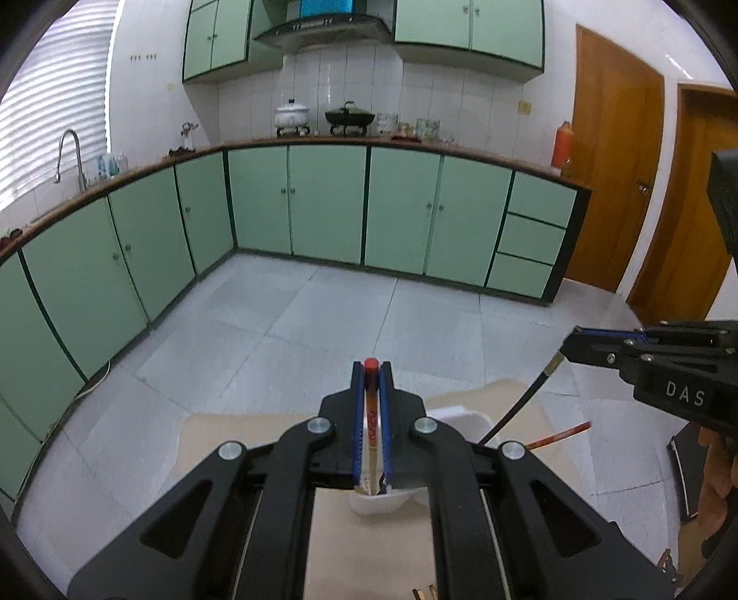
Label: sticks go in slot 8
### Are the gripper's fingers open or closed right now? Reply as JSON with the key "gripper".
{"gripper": "closed"}

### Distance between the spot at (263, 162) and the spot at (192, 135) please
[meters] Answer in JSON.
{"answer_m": 0.88}

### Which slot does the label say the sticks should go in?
Slot 8

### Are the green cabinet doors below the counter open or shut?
The green cabinet doors below the counter are shut.

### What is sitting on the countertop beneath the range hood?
Two lidded pots, one white and one dark, are on the countertop beneath the range hood.

